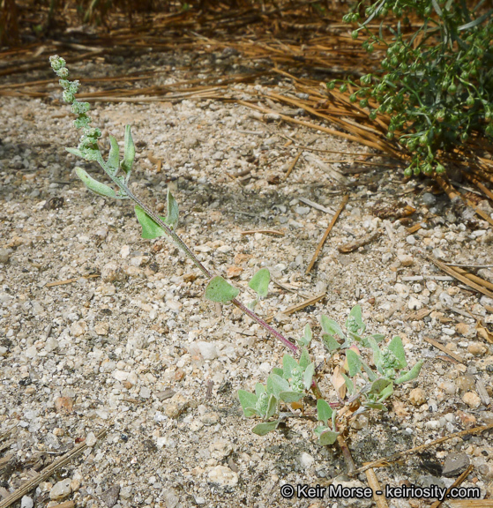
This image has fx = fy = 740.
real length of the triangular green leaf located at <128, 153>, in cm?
It's about 2.0 cm long.

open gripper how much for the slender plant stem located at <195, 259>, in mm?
It measures about 2 mm.

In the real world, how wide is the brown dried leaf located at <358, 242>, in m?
About 0.004 m, judging by the image.

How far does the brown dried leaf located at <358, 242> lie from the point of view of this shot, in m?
Depth: 0.361 m.

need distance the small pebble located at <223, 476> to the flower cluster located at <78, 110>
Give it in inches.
Around 5.6 in, point to point.

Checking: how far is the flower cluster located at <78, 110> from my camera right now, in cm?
The camera is 24.5 cm from the flower cluster located at <78, 110>.

